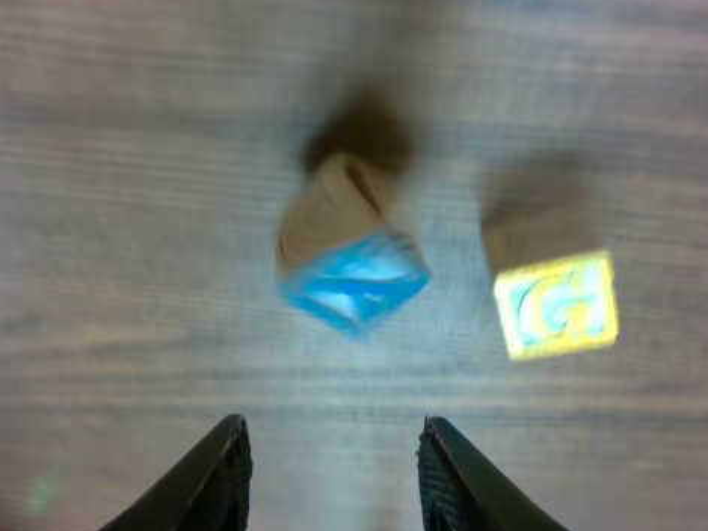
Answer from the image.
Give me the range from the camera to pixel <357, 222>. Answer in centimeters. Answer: 13.2 cm
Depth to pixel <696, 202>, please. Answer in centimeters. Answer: 14.8 cm
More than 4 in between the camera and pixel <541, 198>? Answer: yes
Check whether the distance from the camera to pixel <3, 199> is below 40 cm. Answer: yes
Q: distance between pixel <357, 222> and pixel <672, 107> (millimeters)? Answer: 91 mm
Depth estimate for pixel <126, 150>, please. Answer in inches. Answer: 6.2 in
